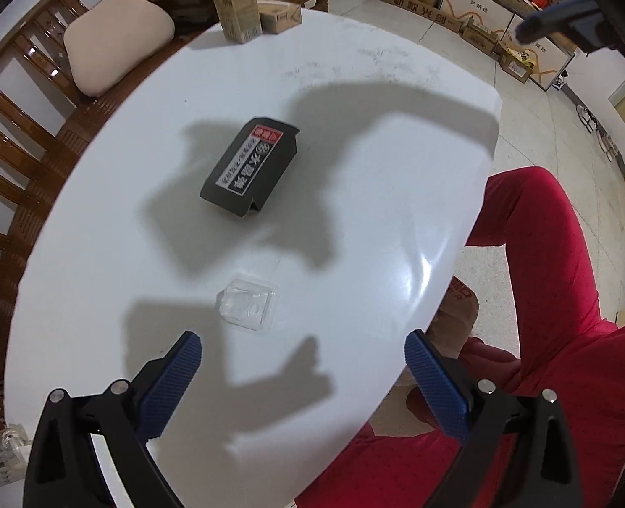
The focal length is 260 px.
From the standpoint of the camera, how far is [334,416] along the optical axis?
181 millimetres

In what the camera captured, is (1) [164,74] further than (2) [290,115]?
Yes

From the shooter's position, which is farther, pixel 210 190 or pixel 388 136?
pixel 388 136

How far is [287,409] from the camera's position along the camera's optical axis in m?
0.181

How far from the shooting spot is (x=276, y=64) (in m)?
0.256

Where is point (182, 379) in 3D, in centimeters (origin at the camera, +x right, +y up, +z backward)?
(-5.1, -5.0, -8.4)

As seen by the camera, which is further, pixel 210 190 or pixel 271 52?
pixel 271 52

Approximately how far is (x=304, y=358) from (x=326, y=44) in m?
0.375

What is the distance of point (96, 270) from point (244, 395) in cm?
20.2

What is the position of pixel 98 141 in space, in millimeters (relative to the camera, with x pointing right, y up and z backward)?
(-296, 161, -241)

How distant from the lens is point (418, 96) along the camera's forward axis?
0.244 meters

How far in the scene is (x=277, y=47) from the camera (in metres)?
0.265

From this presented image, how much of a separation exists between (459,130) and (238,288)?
287 millimetres

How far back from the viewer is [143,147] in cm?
23.3

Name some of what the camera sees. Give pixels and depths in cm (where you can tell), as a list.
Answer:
- black box (248,167): 19.5 cm
- white table (388,187): 21.9 cm
- clear plastic tray (247,303)

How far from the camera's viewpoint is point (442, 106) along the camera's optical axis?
0.793 feet

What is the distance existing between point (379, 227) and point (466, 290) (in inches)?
16.24

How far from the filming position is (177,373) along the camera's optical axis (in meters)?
0.082
